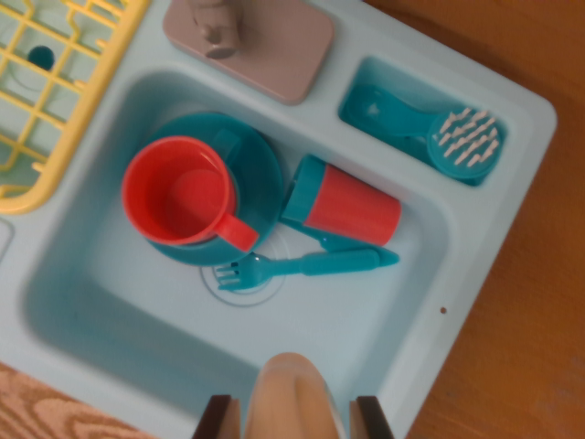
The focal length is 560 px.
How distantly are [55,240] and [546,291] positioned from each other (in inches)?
13.37

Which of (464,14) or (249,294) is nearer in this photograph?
(249,294)

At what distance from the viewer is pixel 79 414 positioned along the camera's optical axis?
42.0 cm

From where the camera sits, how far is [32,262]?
0.31m

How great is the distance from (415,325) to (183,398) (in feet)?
0.47

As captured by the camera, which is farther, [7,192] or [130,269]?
[130,269]

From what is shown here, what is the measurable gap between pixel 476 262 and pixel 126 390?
211 mm

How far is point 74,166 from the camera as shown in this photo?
12.09 inches

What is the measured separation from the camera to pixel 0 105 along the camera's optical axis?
364 millimetres

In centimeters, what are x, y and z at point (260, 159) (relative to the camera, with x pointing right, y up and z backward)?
(-2.3, 4.2, -35.8)

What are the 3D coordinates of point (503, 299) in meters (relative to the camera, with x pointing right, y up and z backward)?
(0.154, -0.055, -0.419)

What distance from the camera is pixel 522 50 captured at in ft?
1.38

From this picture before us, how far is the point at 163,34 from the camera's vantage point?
1.011ft

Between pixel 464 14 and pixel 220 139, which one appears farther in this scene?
pixel 464 14

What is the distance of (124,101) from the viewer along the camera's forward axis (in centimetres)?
31.5

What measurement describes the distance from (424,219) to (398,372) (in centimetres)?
9.6

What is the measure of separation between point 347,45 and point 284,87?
46 mm

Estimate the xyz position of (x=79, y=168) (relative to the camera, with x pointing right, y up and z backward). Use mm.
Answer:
(-119, 31, -308)

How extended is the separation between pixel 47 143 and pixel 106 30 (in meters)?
0.08

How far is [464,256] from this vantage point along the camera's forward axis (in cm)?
31.8

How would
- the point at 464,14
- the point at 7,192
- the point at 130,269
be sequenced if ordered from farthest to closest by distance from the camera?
the point at 464,14 → the point at 130,269 → the point at 7,192

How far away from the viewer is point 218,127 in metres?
0.35

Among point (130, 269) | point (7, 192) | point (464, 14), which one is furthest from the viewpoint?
point (464, 14)
